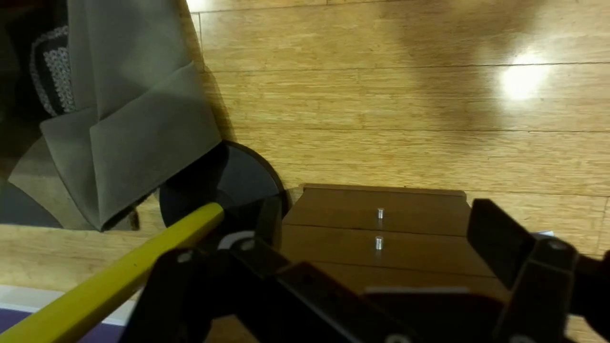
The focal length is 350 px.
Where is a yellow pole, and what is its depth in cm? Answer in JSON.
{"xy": [129, 267], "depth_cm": 56.7}
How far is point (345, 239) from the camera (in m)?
0.551
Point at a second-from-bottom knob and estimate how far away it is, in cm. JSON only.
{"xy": [379, 243], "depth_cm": 52.1}
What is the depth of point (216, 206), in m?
0.864
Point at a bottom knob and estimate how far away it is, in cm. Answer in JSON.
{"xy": [381, 213], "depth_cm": 63.9}
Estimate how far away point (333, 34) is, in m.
0.776
